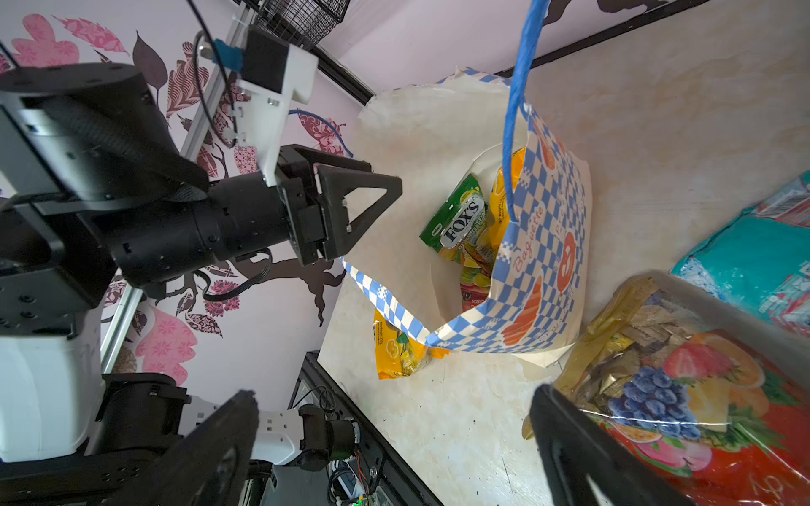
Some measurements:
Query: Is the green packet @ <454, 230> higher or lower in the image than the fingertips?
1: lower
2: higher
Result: 2: higher
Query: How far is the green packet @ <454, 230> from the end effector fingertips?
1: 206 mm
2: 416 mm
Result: 2: 416 mm
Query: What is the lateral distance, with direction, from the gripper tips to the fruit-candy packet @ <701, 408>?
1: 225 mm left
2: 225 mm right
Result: 2: 225 mm right
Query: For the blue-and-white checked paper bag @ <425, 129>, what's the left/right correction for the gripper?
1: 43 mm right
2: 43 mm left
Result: 1: 43 mm right
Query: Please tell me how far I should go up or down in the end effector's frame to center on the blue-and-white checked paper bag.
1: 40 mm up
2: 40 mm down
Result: 1: 40 mm up
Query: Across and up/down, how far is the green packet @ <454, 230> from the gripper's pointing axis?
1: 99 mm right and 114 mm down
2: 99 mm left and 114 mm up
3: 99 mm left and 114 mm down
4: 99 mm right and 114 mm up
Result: 1: 99 mm right and 114 mm down
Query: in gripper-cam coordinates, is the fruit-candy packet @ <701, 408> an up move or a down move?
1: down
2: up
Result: 1: down
